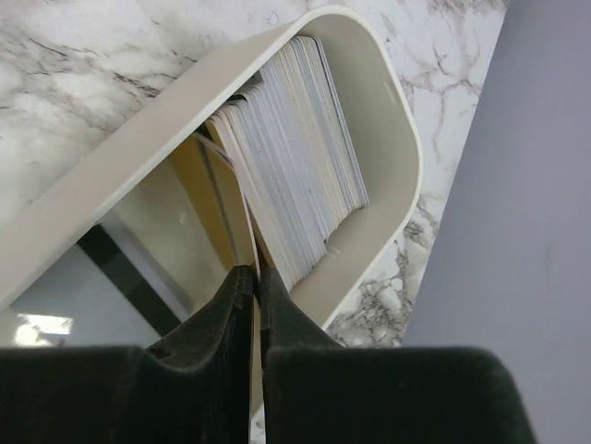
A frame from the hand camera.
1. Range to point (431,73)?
About 31.4 cm
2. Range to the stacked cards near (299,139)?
About 17.6 cm
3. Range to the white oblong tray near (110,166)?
About 13.4 cm
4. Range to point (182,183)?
About 19.4 cm
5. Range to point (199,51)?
About 19.3 cm
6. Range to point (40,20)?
About 15.0 cm
